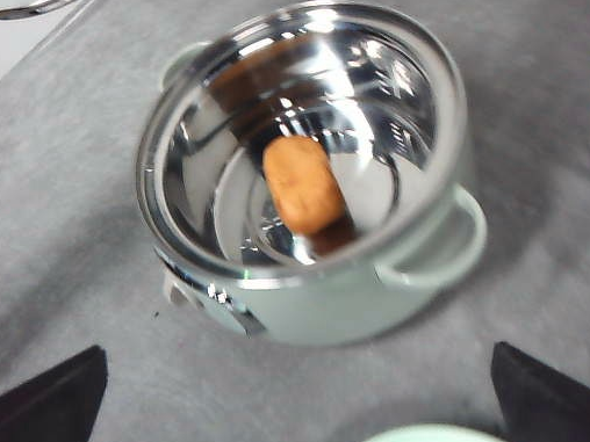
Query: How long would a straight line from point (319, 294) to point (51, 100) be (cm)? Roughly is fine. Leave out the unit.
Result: 54
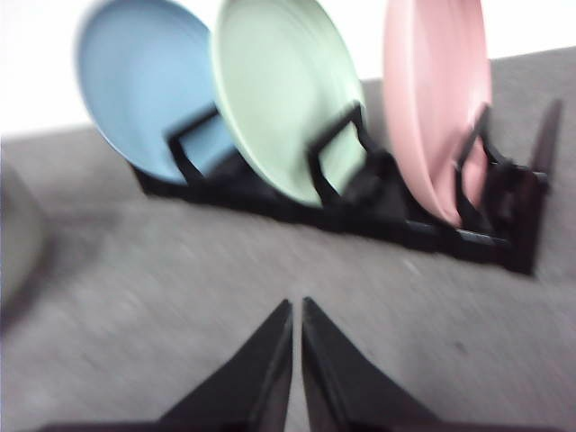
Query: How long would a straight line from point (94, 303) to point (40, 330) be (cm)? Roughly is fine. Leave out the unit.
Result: 4
